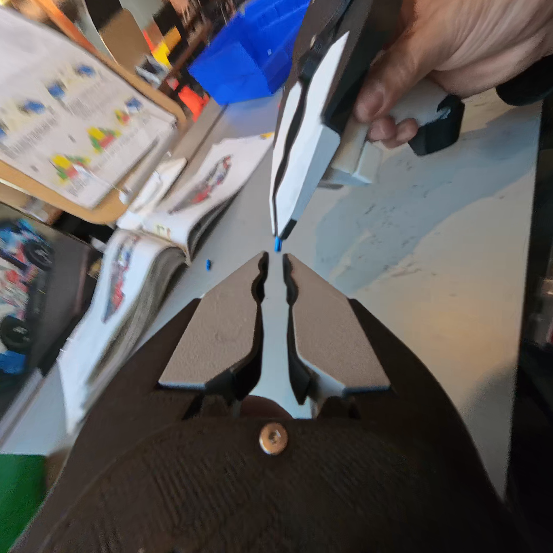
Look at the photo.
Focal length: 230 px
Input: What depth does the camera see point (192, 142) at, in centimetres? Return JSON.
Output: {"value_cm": 63.4}
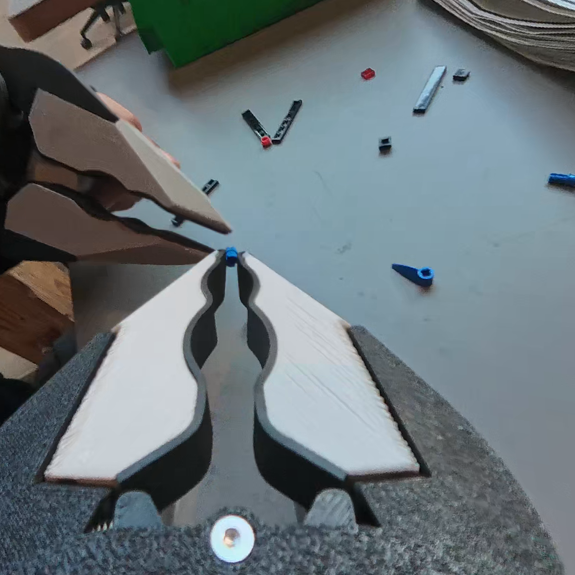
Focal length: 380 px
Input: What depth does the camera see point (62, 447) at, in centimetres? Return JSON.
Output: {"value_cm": 6.1}
